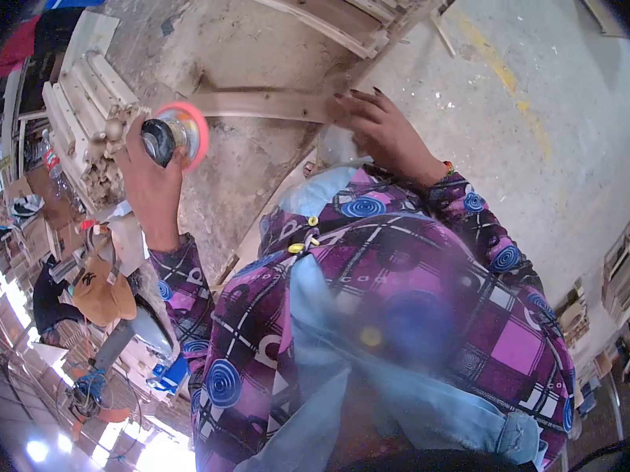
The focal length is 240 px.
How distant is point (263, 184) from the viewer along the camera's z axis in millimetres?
419

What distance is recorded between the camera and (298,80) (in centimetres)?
31.7

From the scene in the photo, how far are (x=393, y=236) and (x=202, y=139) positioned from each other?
301 mm

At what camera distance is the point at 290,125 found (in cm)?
36.1

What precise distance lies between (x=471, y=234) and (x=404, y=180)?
0.118 m

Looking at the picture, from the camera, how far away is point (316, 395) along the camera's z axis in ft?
0.406

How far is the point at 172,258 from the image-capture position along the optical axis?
0.254m

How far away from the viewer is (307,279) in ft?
0.552

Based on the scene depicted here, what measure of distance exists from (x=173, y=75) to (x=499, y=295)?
0.580 metres

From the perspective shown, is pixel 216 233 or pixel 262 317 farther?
pixel 216 233

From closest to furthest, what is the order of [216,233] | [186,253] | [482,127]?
1. [186,253]
2. [216,233]
3. [482,127]

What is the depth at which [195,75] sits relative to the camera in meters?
0.332

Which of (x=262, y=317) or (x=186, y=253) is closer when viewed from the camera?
(x=262, y=317)

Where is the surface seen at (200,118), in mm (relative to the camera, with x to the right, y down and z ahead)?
(-170, -174, 299)

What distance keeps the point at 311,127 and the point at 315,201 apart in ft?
0.455

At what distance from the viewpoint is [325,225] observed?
0.280 metres

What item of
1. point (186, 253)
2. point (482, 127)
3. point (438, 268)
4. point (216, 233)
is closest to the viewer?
point (438, 268)

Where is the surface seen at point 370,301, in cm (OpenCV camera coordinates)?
(3.5, 4.2, 14.7)

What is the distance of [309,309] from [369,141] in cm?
23.2

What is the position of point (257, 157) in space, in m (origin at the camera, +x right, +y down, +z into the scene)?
(-0.100, -0.138, 0.398)

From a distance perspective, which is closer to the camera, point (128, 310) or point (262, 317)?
point (262, 317)

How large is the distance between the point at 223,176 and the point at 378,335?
398mm

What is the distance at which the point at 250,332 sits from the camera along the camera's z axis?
0.534 feet
